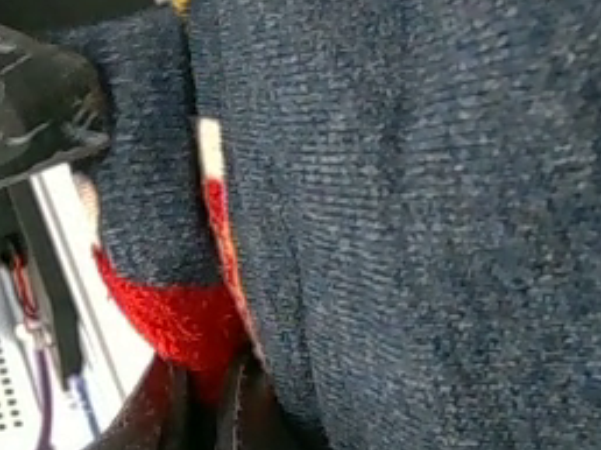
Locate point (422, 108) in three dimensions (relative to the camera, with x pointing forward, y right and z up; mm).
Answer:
(73, 10, 9)

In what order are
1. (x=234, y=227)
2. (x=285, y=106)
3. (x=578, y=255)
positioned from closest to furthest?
1. (x=578, y=255)
2. (x=285, y=106)
3. (x=234, y=227)

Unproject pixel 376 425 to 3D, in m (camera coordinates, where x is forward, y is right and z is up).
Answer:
(0.087, 0.007, -0.019)

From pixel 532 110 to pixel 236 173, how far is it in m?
0.05

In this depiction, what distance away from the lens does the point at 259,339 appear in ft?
0.38

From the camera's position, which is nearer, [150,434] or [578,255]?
[578,255]

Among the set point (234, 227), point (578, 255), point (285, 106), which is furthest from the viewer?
point (234, 227)

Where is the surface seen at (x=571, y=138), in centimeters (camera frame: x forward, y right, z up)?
(6.2, 1.8, 0.6)

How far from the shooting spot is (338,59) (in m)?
0.08

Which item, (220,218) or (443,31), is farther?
(220,218)

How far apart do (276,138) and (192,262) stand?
4.1 centimetres

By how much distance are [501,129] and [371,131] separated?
0.050 ft

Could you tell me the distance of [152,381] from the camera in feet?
0.41

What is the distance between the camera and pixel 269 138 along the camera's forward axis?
9.7 centimetres

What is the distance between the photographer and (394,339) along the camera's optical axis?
80 mm

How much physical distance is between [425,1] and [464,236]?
0.062 ft

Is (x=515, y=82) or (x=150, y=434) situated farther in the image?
(x=150, y=434)

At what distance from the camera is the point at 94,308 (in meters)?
0.34

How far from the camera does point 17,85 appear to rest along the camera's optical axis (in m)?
0.12

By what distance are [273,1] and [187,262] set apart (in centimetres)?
5.1

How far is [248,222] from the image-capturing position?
110 mm

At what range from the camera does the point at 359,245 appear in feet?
0.27

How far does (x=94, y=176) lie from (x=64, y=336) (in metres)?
0.27
